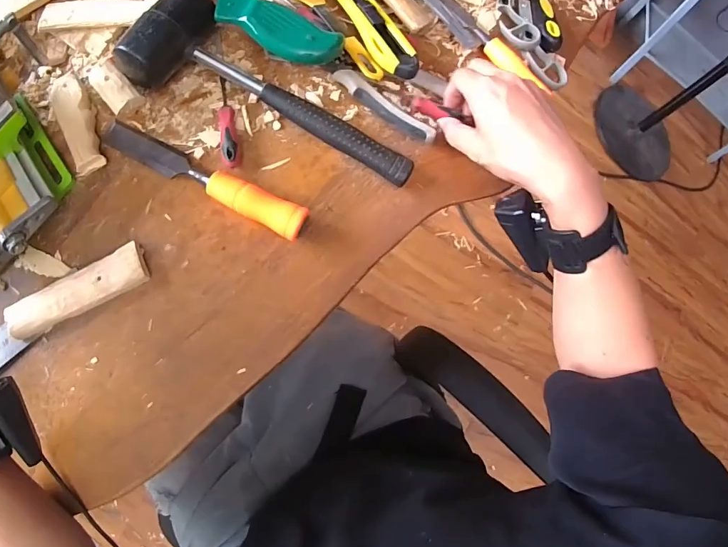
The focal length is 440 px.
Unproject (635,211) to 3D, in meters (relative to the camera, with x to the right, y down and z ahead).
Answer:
(0.840, -0.162, 1.155)

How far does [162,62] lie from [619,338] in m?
0.424

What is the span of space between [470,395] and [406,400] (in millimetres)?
92

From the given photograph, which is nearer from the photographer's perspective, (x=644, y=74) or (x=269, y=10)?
(x=269, y=10)

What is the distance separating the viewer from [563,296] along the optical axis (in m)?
0.323

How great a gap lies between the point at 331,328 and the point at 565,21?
1.586 feet

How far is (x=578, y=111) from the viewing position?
1224 mm

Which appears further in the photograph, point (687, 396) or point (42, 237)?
point (687, 396)

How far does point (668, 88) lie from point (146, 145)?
6.177ft

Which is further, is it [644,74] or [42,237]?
[644,74]

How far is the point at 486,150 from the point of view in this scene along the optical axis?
30.0 centimetres

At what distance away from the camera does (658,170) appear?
47.87 inches

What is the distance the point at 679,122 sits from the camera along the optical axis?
1.303 metres

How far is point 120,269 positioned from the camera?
0.965ft

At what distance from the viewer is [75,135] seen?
0.292 meters

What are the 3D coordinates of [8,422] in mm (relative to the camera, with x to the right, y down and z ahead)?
(-259, 123, 233)

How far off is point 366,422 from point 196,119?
375mm

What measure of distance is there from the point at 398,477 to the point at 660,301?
1251mm

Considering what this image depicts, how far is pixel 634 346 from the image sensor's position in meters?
0.295

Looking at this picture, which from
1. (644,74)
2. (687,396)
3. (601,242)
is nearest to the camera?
(601,242)

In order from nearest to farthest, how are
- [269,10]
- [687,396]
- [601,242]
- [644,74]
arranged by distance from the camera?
[601,242]
[269,10]
[687,396]
[644,74]

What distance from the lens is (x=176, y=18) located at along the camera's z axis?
10.99 inches

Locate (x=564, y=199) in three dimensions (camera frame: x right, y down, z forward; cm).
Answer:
(13.7, -4.7, 27.4)
